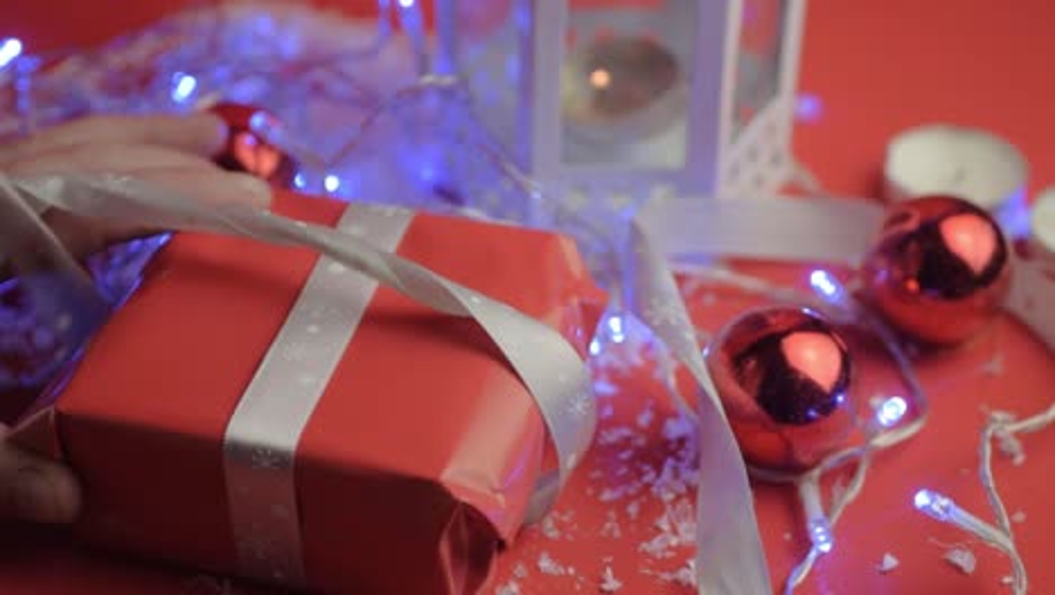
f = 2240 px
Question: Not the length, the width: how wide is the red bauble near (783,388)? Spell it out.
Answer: four centimetres

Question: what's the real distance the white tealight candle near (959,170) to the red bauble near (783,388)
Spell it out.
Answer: thirteen centimetres

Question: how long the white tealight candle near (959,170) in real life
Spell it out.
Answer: four centimetres

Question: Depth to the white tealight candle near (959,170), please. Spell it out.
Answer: sixty-two centimetres

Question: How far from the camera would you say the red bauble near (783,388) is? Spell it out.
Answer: fifty-two centimetres

